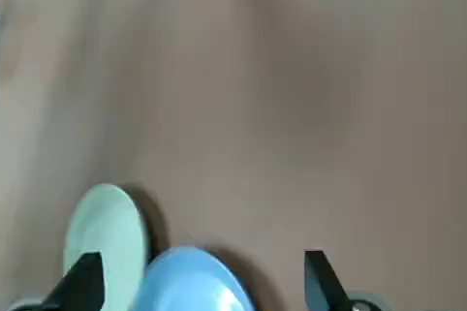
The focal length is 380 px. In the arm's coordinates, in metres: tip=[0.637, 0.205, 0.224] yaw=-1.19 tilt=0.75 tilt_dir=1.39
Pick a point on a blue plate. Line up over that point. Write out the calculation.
Blue plate: pixel (196, 307)
Spot straight below the gripper: (376, 236)
Gap right in the picture ~ -0.211 m
Gap up in the picture ~ -0.083 m
Picture right, in the arm's axes = (cos(yaw), sin(yaw)) = (cos(-1.19), sin(-1.19)) = (0.372, -0.928)
Picture up, in the arm's axes = (-sin(yaw), cos(yaw)) = (0.928, 0.372)
Move = gap right * picture right + gap up * picture up = -0.211 * (0.372, -0.928) + (-0.083) * (0.928, 0.372) = (-0.156, 0.165) m
New position = tip + move = (0.637, 0.205) + (-0.156, 0.165) = (0.481, 0.370) m
Length of the move = sqrt((-0.156)**2 + 0.165**2) = 0.227 m
Already lined up (within 0.02 m)? 0.227 >= 0.02, so no
